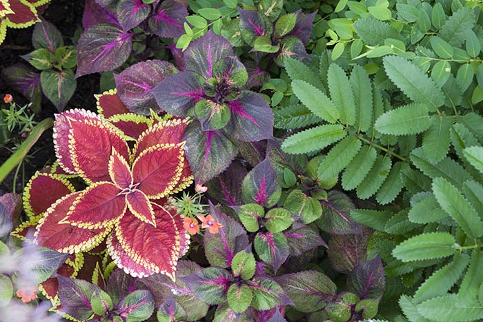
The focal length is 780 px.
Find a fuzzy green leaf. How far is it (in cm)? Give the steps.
Pixel: (426, 247)
Edge pixels: (392, 253), (455, 241)
Apparent span = sqrt((455 - 392)^2 + (253 - 241)^2) = 64 px
Actual span: about 4.7 cm
Depth = focal length * actual span / apparent span = 780 * 4.7 / 64 = 57.3 cm
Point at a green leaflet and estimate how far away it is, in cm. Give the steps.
Pixel: (313, 138)
Edge pixels: (281, 148), (344, 130)
Apparent span = sqrt((344 - 281)^2 + (148 - 130)^2) = 66 px
Actual span: about 5.3 cm
Depth = focal length * actual span / apparent span = 780 * 5.3 / 66 = 62.6 cm
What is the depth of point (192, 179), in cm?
68.5
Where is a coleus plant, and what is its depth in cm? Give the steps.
Pixel: (119, 189)
Edge pixels: (99, 98), (138, 275)
Apparent span = sqrt((138 - 99)^2 + (275 - 98)^2) = 181 px
Actual span: about 15.3 cm
Depth = focal length * actual span / apparent span = 780 * 15.3 / 181 = 65.9 cm
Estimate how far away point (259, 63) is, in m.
0.743
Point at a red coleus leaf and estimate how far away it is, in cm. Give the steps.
Pixel: (65, 230)
Edge pixels: (40, 219), (98, 243)
Apparent span = sqrt((98 - 40)^2 + (243 - 219)^2) = 63 px
Actual span: about 5.3 cm
Depth = focal length * actual span / apparent span = 780 * 5.3 / 63 = 65.6 cm
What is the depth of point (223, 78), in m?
0.667
